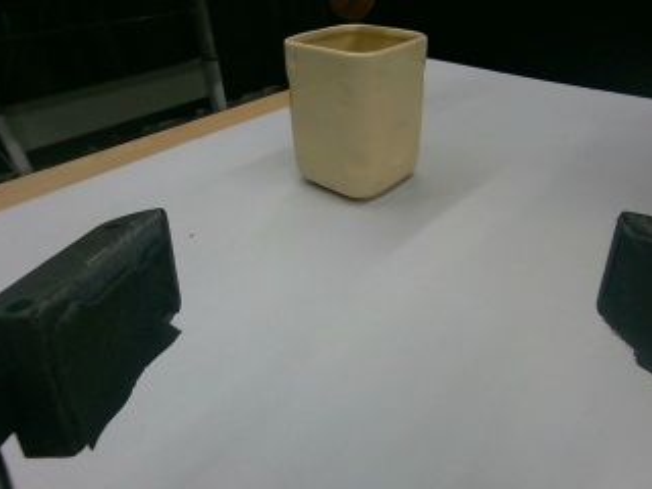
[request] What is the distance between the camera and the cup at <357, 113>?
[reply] 0.296 m.
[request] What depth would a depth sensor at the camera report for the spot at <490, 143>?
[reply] 0.418 m.
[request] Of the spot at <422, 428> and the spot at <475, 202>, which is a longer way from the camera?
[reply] The spot at <475, 202>.
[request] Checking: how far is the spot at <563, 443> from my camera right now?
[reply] 0.180 m.
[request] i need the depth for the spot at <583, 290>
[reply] 0.252 m.
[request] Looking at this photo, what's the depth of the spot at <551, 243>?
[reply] 0.289 m.
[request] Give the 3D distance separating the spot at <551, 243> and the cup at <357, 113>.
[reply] 0.158 m.
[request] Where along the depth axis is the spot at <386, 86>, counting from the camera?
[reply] 0.291 m.
